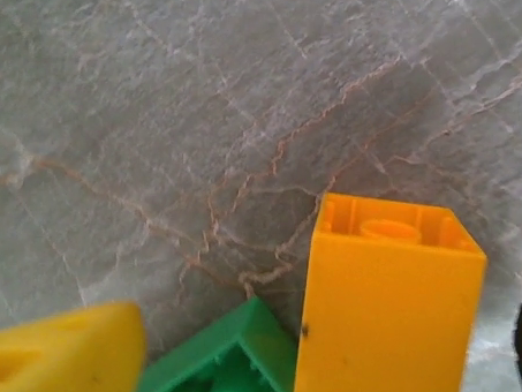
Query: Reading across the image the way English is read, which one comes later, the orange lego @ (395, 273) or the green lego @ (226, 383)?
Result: the orange lego
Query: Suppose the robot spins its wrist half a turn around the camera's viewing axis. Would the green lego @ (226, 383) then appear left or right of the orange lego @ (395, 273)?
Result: right
